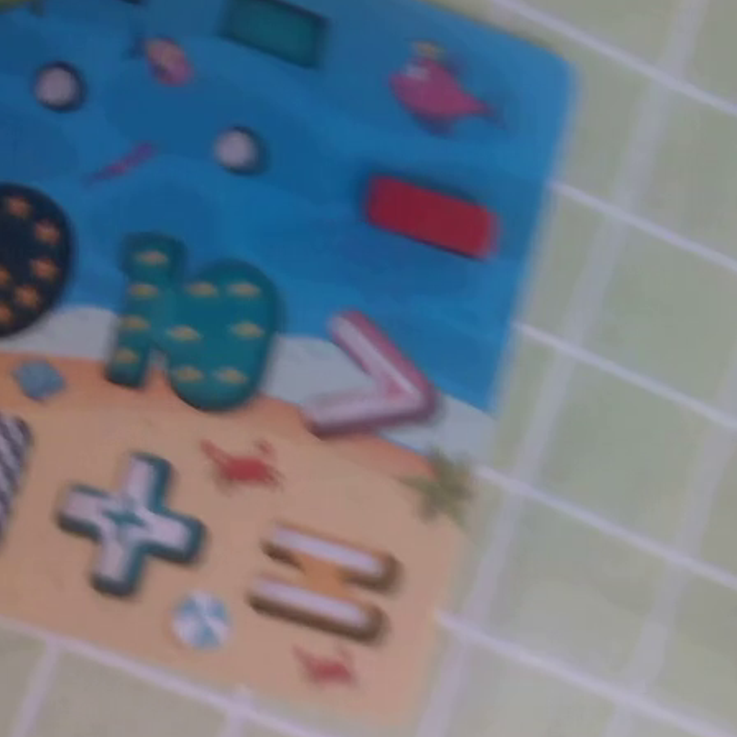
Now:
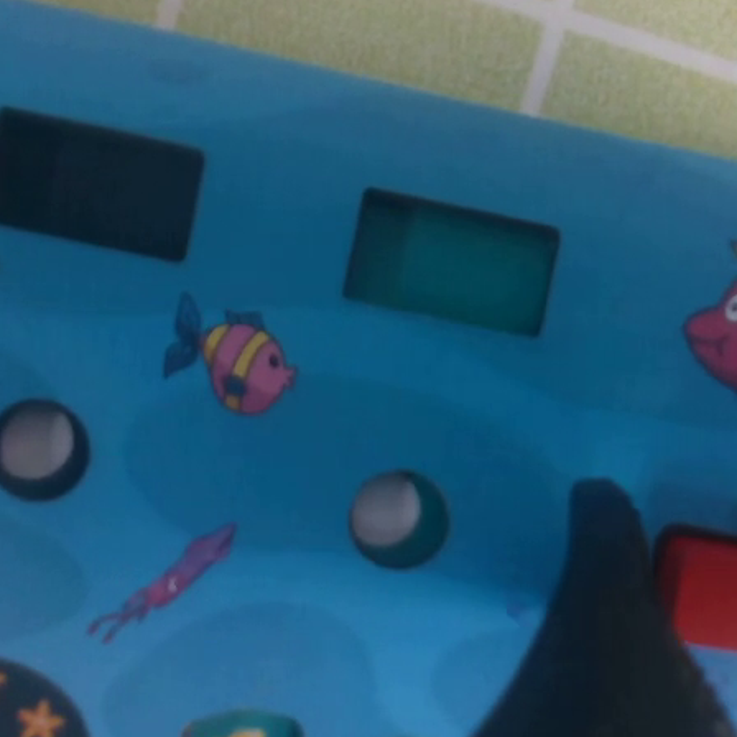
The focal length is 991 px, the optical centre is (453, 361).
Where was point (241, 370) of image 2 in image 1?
[164, 63]
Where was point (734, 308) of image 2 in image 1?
[413, 72]
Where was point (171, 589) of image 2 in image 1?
[126, 170]
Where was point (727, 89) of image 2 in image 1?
out of view
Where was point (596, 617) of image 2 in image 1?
on the gripper
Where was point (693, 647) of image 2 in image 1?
on the gripper
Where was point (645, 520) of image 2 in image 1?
on the gripper
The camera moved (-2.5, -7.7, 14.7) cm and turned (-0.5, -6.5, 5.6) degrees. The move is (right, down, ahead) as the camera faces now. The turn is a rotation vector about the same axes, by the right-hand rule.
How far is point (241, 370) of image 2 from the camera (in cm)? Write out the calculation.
In image 1: (164, 63)
Lens distortion: small
Corrected for the turn = (164, 63) rotated by (0.5, 6.5, -5.6) degrees = (255, 85)
Shift in y = 85 − 370 = -285 px
Pixels from centre = 85 − 361 = -276 px
Depth = (focal length × move down − pixels from centre × move ahead) ÷ shift = (991 × (-7.7) − (-276) × 14.7) ÷ (-285) = (-7630.7 − (-4057.2)) ÷ (-285) = -3573.5 ÷ (-285) = 12.5 cm
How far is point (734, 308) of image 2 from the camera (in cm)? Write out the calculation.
In image 1: (413, 72)
Lens distortion: small
Corrected for the turn = (413, 72) rotated by (0.5, 6.5, -5.6) degrees = (497, 62)
Shift in y = 62 − 308 = -246 px
Pixels from centre = 62 − 361 = -299 px
Depth = (focal length × move down − pixels from centre × move ahead) ÷ shift = (991 × (-7.7) − (-299) × 14.7) ÷ (-246) = (-7630.7 − (-4395.3)) ÷ (-246) = -3235.4 ÷ (-246) = 13.2 cm
